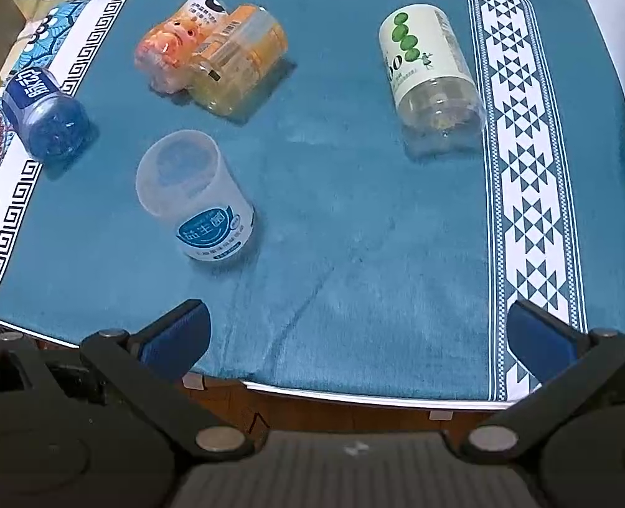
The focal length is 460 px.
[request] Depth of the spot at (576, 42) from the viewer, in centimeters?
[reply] About 37.1 centimeters
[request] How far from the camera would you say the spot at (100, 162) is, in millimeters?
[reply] About 378 millimeters
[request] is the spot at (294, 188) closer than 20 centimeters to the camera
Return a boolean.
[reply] False
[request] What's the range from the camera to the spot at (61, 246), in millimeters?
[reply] About 351 millimeters
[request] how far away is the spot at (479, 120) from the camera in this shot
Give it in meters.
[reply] About 0.317 meters
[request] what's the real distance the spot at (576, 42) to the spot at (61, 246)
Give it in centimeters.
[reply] About 51.5 centimeters
